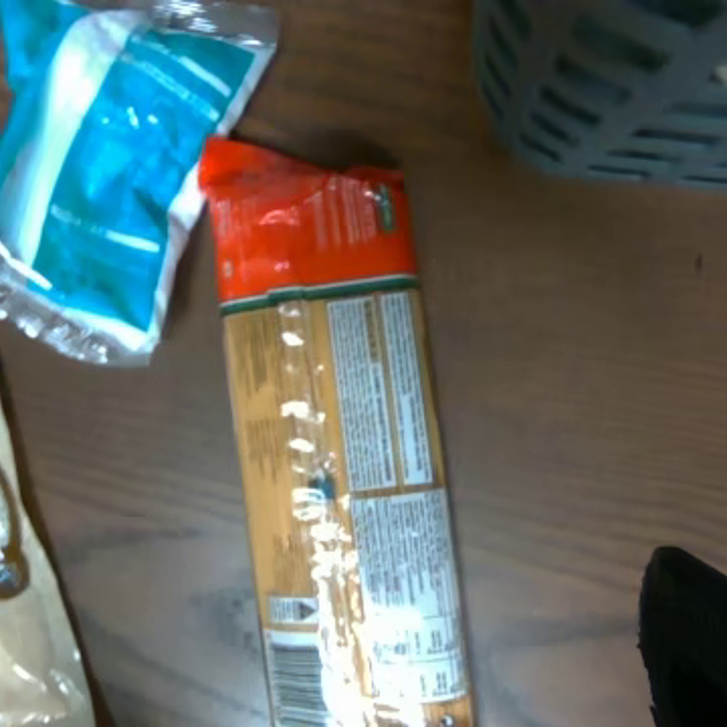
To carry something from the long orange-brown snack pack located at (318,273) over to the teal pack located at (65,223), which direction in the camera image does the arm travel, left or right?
Left
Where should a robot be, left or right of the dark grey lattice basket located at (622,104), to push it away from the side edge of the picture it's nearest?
Right
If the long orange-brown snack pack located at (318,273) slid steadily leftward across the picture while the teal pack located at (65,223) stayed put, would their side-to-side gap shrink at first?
Yes
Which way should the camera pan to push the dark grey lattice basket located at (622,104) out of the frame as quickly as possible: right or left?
Left
